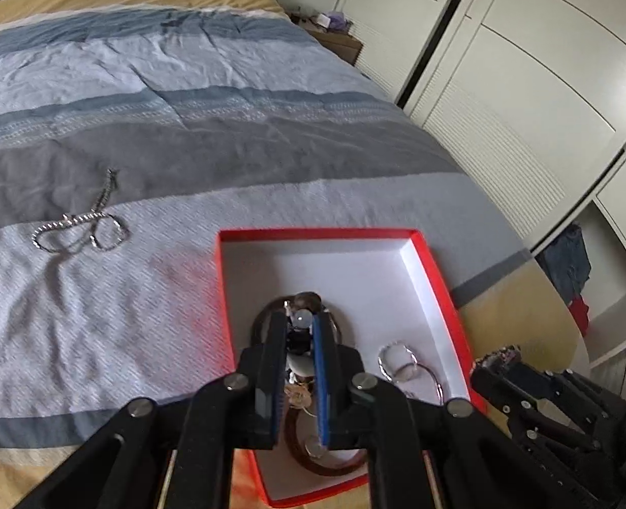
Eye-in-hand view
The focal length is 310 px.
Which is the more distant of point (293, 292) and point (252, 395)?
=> point (293, 292)
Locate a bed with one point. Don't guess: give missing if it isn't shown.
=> (214, 65)
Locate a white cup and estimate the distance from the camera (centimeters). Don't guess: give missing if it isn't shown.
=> missing
